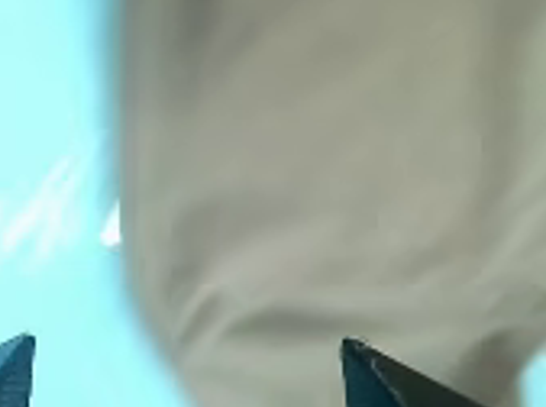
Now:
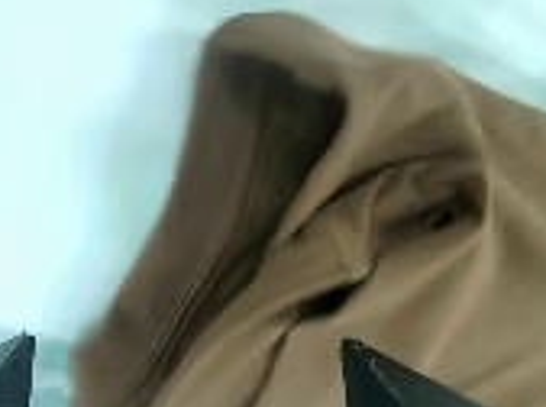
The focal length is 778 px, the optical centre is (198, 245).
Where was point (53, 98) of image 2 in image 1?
out of view
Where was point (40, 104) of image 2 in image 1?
out of view
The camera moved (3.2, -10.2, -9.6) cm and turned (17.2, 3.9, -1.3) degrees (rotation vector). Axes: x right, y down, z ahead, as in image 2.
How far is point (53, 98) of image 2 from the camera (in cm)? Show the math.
Same point in image 1: out of view, so can't triangulate
Depth by eye: about 23.4 cm
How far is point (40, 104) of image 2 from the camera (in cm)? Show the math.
Same point in image 1: out of view, so can't triangulate
Depth by eye: about 23.4 cm
